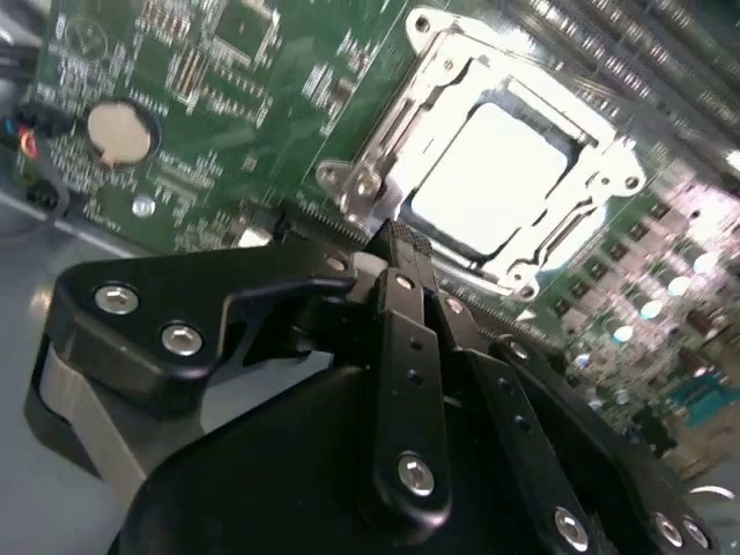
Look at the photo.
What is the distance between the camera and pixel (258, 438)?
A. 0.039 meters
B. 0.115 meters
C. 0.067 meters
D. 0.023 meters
C.

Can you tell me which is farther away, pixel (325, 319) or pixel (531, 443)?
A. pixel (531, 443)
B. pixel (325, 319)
B.

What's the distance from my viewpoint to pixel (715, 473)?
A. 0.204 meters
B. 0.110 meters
A.

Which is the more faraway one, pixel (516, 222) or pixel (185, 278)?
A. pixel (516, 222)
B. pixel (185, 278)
A.

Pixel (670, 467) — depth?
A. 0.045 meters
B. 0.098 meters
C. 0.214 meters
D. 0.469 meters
C.

